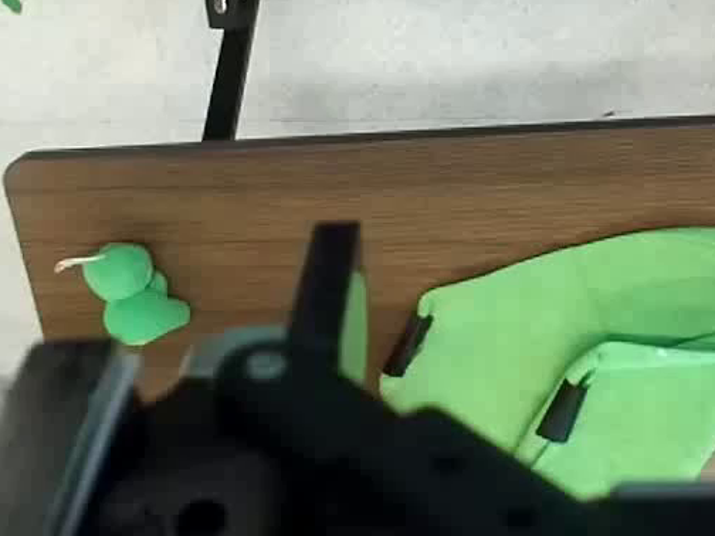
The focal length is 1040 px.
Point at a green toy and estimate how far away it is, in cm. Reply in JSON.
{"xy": [142, 312], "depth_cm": 60.0}
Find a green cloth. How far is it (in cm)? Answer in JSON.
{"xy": [622, 315], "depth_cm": 61.9}
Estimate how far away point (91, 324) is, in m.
0.641
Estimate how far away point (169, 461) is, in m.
0.108
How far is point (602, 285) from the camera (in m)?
0.612
